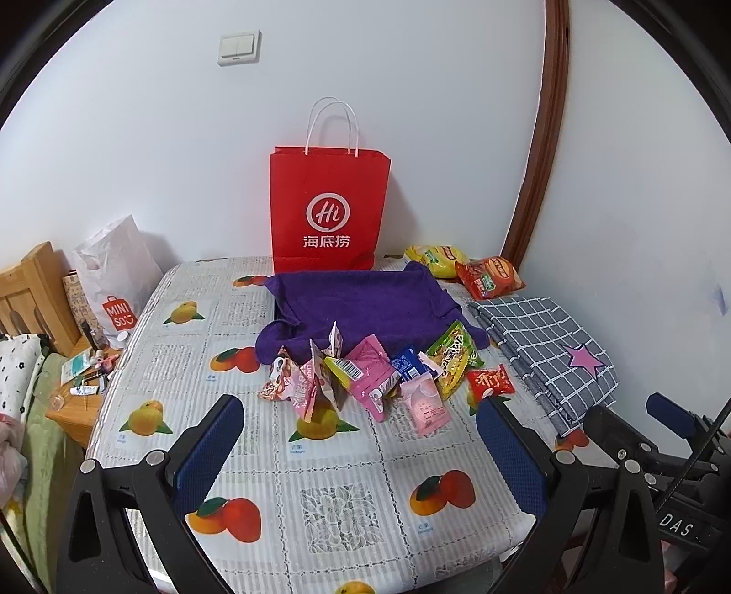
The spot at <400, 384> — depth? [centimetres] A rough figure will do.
35 cm.
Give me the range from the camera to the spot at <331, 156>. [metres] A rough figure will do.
0.44 m.
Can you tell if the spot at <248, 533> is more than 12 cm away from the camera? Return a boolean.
True
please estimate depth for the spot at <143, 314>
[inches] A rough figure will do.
18 in.
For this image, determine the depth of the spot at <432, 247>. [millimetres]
682 mm.
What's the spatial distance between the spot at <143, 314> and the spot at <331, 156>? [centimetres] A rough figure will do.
48 cm.
